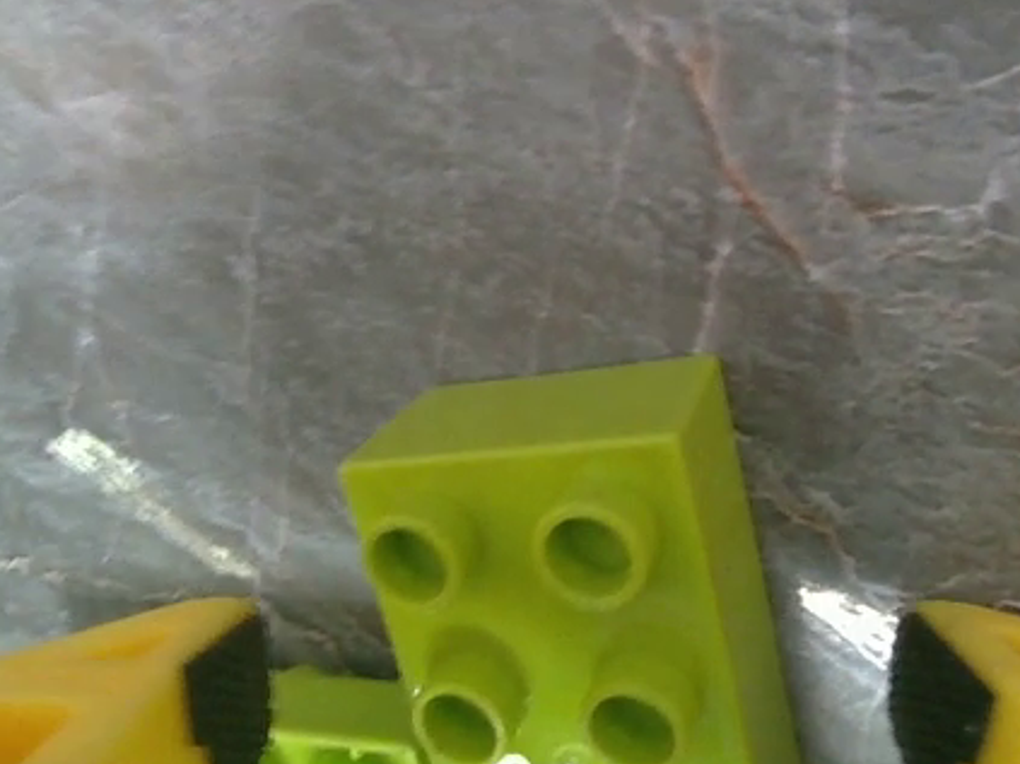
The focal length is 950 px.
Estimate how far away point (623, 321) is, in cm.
9.2
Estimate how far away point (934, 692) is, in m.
0.082
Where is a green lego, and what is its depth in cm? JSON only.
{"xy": [555, 521], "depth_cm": 7.4}
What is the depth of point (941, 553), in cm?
8.8
